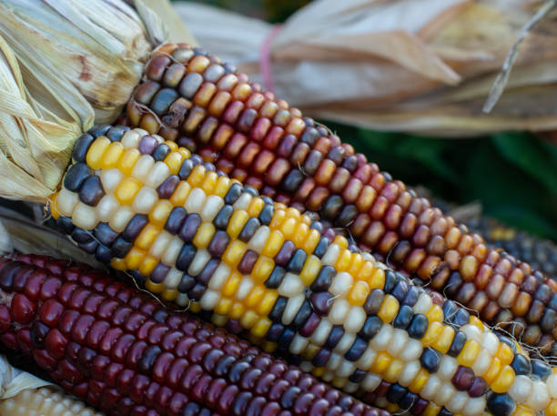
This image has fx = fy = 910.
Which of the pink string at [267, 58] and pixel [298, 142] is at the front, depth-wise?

The closer one is pixel [298, 142].

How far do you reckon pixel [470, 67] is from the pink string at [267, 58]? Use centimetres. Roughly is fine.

It comes to 10 centimetres.

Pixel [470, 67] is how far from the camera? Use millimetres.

428 millimetres from the camera.

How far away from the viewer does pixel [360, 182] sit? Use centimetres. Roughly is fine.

Looks like 32 centimetres.

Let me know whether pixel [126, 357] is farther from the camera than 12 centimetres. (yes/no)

yes

